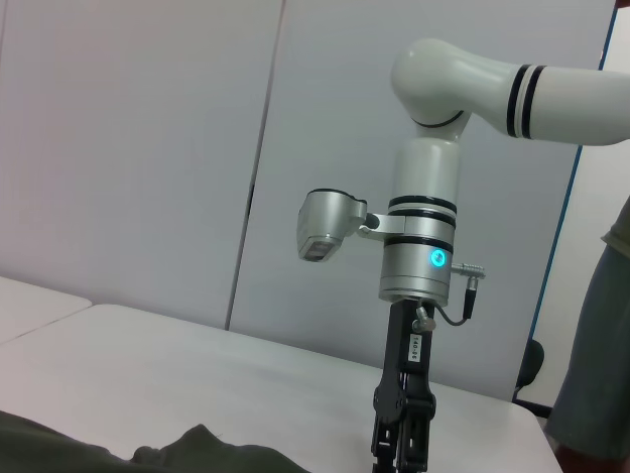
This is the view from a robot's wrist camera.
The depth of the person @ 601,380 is 91.6 centimeters.
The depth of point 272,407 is 62.6 centimeters.
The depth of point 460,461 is 59.3 centimeters.
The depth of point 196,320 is 85.7 centimeters.
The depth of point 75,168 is 86.0 centimeters.
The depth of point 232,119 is 81.5 centimeters.
